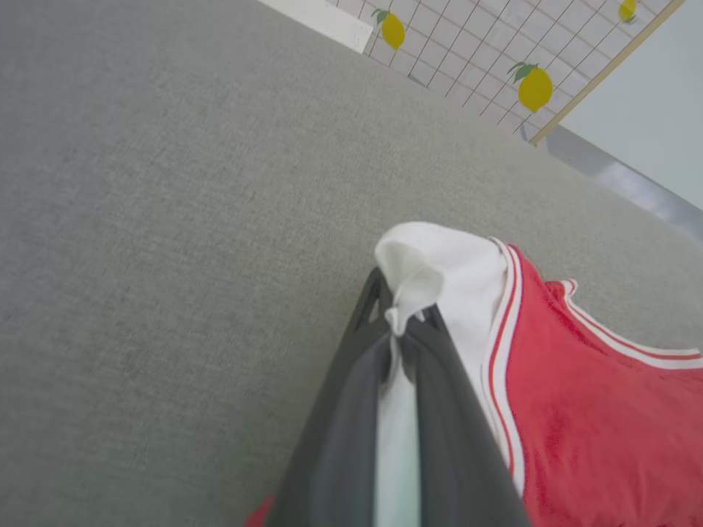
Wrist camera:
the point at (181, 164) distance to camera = 7.6 inches
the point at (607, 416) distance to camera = 7.6 inches
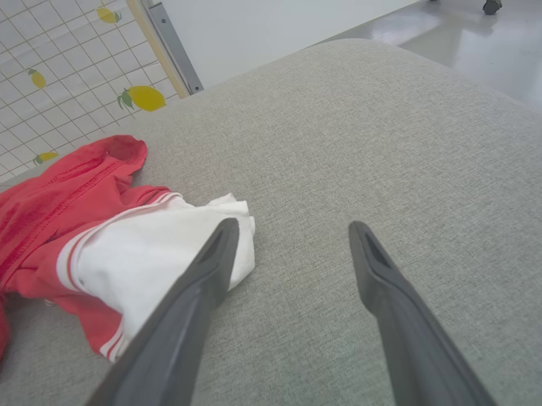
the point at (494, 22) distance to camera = 38.8 inches
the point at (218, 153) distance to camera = 10.3 inches
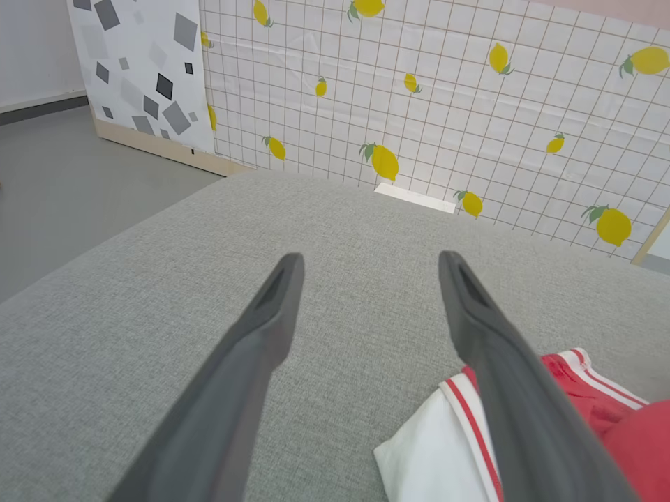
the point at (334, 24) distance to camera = 30.8 inches
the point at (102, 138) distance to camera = 54.2 inches
